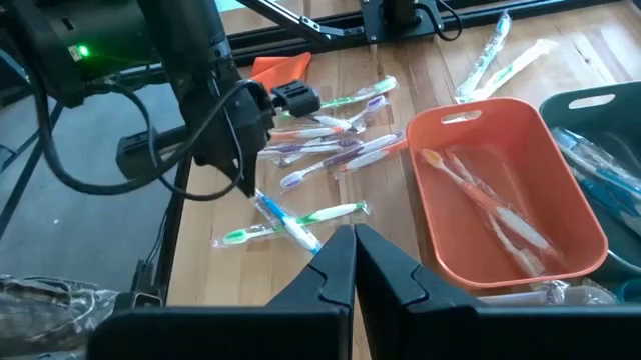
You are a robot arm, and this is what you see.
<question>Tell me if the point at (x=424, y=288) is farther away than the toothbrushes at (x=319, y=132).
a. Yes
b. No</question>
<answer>b</answer>
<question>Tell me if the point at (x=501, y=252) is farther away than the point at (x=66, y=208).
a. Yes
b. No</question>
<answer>b</answer>
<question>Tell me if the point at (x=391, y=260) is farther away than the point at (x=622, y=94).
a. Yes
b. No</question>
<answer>b</answer>
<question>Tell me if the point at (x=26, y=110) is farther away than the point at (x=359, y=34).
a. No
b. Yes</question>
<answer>b</answer>
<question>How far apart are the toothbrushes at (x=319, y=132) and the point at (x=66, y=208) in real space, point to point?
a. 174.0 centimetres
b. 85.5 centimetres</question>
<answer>a</answer>
